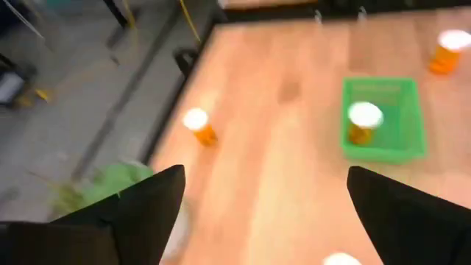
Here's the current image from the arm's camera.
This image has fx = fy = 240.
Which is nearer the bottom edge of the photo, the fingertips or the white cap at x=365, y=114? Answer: the fingertips
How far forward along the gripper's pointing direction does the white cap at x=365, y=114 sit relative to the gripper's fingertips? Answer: 27.2 centimeters
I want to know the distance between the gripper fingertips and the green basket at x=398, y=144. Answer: 40.1 centimeters
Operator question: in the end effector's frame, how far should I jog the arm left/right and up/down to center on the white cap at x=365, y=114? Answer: 19.3 centimeters to the right, then 4.4 centimeters down
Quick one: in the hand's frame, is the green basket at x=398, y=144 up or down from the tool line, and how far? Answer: 10.0 centimeters down
